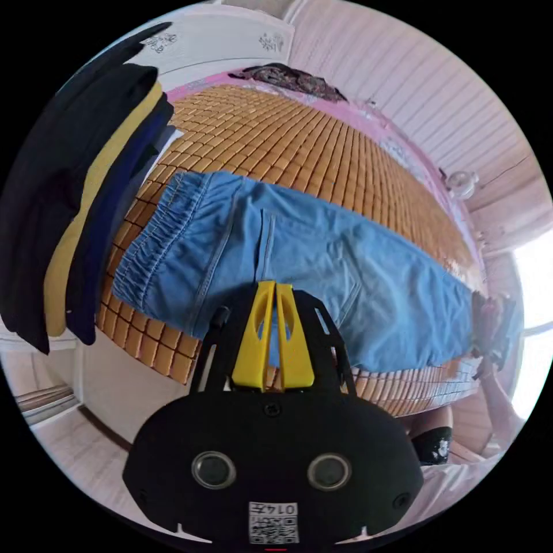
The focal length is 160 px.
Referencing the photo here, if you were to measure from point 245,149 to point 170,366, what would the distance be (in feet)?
1.305

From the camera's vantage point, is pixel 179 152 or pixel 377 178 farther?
pixel 377 178

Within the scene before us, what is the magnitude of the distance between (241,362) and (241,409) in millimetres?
23

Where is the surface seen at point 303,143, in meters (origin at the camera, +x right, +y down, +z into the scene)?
(0.062, -0.340, 0.311)

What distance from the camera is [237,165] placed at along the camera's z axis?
0.809ft

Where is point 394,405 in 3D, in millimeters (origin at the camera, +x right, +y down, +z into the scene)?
(238, 253, 220)

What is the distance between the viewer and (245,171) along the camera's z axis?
24.7 cm

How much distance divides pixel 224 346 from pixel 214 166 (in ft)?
0.993

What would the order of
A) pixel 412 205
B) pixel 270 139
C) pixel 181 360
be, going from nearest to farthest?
pixel 181 360
pixel 270 139
pixel 412 205

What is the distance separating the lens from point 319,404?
4.6 cm

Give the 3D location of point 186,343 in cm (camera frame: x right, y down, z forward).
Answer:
(-11.4, 7.6, 17.5)

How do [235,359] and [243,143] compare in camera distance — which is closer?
[235,359]

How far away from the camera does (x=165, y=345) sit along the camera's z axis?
16.8 cm

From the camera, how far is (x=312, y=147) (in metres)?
0.317

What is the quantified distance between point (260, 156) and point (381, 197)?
1.013 feet

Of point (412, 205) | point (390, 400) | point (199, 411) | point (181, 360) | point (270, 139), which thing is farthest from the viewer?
point (412, 205)

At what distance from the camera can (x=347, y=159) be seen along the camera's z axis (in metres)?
0.337

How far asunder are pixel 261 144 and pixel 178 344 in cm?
40.1

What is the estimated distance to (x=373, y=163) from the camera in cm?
37.8

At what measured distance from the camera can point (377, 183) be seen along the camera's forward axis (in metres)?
0.344

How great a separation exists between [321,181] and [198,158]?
9.66 inches

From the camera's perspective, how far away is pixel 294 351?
72 mm

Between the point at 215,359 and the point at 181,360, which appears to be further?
the point at 181,360
